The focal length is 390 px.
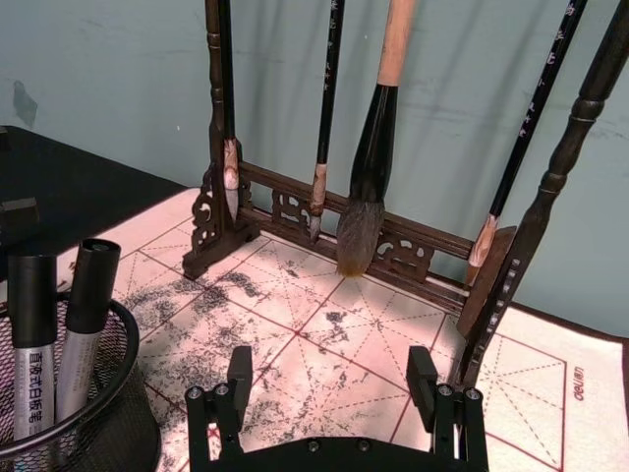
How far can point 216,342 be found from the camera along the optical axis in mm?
301

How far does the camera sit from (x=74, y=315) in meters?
0.173

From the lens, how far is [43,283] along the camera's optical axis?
164 millimetres

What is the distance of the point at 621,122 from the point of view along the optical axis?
0.274 metres

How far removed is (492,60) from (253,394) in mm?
307

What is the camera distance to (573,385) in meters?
0.289

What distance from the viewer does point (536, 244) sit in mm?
228

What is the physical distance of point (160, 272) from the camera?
1.191ft

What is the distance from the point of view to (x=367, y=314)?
33.7 cm

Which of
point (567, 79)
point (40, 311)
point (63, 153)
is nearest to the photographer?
point (40, 311)

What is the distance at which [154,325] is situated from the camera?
12.21 inches

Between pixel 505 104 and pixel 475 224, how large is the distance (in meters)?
0.110

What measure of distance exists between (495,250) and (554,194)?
0.153 feet

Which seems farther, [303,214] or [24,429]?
[303,214]

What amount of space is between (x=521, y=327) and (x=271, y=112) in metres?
0.317

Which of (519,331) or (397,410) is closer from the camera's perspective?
(397,410)

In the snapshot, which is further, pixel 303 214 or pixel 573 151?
pixel 303 214

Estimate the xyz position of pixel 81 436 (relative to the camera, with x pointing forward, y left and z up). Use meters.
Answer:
(0.159, 0.096, -0.083)

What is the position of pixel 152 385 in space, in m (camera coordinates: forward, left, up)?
(0.266, 0.111, -0.104)

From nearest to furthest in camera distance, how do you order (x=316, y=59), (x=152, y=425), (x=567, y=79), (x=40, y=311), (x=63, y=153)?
(x=40, y=311), (x=152, y=425), (x=567, y=79), (x=316, y=59), (x=63, y=153)

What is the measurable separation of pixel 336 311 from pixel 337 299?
15 millimetres

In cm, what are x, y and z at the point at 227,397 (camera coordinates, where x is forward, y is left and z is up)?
(13.3, 2.9, -5.6)

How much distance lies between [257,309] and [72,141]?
454 mm
